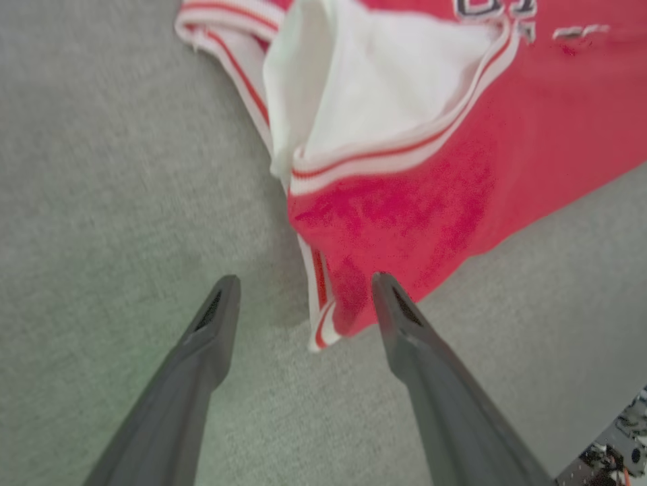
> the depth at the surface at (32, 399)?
about 107 millimeters
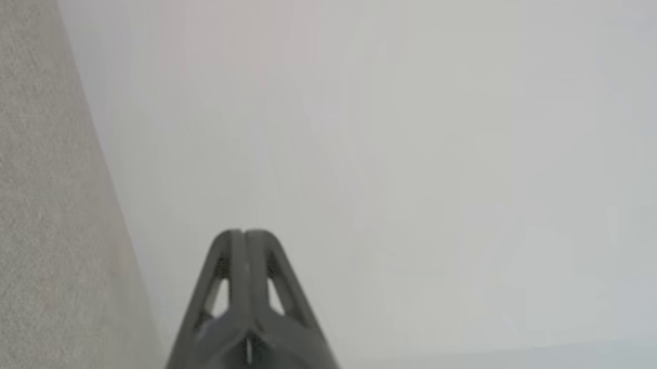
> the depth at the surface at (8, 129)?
about 253 millimeters
